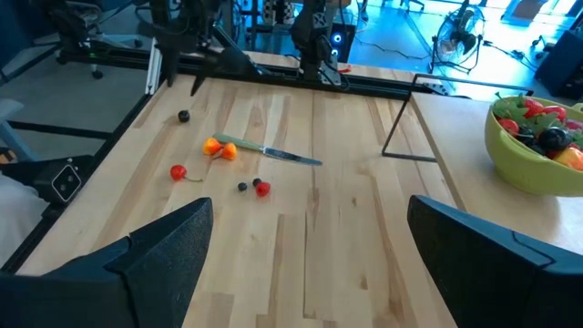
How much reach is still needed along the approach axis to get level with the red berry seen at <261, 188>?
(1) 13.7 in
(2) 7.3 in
1
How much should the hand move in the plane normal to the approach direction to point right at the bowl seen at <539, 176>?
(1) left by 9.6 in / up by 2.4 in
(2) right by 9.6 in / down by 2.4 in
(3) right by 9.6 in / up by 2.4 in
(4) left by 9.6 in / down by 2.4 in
2
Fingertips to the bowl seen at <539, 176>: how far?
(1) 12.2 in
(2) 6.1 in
1
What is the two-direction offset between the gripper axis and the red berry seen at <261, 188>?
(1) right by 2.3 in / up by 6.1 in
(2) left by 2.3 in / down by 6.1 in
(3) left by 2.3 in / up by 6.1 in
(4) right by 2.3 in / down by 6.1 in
2
